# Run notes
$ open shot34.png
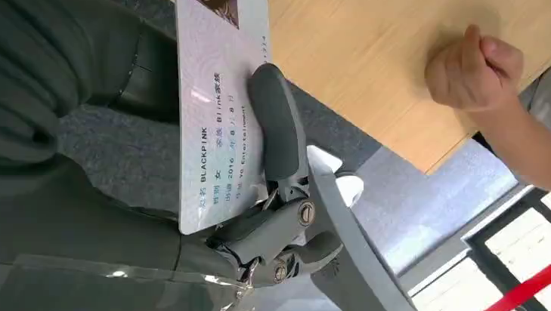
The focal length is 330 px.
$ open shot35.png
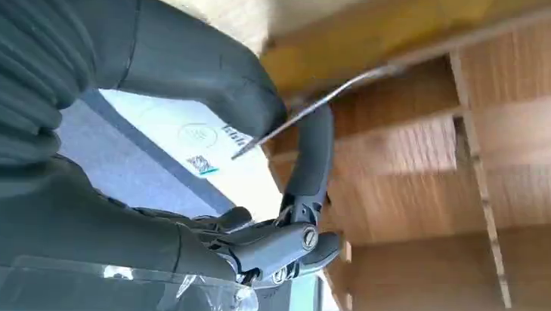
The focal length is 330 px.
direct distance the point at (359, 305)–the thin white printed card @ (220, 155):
0.16 m.
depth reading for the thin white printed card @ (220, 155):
0.27 m.
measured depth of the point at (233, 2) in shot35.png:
0.20 m.
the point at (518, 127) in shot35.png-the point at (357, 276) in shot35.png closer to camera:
The point at (518, 127) in shot35.png.
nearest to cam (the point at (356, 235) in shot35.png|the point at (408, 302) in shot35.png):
The point at (408, 302) in shot35.png.
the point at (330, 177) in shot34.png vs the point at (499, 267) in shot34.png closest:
The point at (330, 177) in shot34.png.
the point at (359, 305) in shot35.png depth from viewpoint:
0.25 m.
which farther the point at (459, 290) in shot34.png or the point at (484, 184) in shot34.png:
The point at (459, 290) in shot34.png.
